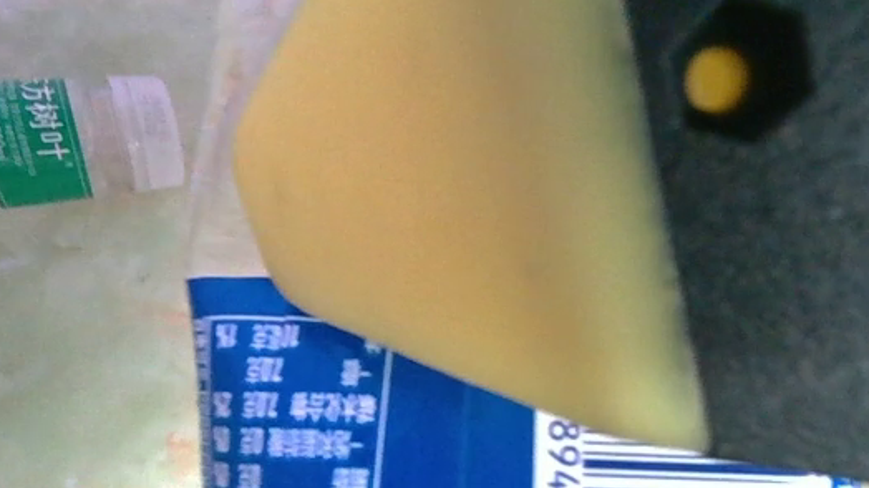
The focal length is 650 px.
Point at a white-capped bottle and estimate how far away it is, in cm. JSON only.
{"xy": [55, 138], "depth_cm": 20.7}
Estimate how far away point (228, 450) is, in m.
0.06
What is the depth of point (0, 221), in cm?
23.3
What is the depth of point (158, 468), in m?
0.23
